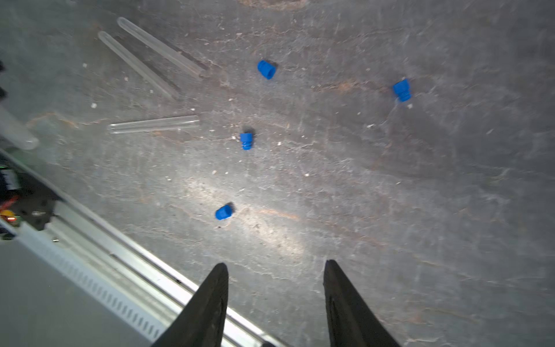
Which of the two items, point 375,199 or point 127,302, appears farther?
point 127,302

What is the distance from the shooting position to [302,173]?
254 millimetres

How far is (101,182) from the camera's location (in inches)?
12.35

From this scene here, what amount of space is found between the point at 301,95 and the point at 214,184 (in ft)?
0.542

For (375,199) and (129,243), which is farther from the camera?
(129,243)

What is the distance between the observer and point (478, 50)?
0.211 m

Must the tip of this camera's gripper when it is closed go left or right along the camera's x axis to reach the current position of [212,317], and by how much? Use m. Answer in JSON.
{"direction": "left", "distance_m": 0.025}

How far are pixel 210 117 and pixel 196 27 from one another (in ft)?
0.377

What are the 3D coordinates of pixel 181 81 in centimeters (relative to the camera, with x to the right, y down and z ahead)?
(-12.9, -11.5, 27.5)

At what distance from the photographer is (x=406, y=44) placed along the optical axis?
8.77 inches

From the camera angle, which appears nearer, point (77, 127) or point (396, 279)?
point (396, 279)

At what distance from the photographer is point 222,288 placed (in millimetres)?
89

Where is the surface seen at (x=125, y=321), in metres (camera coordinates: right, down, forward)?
(-0.249, 0.241, 0.326)

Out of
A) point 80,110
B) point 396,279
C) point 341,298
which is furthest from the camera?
point 80,110

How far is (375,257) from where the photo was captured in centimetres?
24.7

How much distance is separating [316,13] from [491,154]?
251mm

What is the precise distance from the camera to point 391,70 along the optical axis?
8.95 inches

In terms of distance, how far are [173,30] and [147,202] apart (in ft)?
0.778

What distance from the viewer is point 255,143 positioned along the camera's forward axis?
263 millimetres

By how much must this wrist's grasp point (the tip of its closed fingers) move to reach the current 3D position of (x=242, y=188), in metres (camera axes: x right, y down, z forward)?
(-0.043, -0.024, 0.176)

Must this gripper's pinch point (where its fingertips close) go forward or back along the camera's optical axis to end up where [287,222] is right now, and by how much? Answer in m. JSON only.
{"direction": "forward", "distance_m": 0.168}

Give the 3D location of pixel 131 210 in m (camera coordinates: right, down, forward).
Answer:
(-0.223, 0.063, 0.307)

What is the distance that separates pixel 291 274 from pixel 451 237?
19.9 cm

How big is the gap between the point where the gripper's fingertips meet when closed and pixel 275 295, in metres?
0.215

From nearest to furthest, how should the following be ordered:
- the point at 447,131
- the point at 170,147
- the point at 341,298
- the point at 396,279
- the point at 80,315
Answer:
the point at 341,298, the point at 447,131, the point at 396,279, the point at 170,147, the point at 80,315

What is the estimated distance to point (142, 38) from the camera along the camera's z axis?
28.1cm

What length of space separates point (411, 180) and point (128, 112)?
0.401 meters
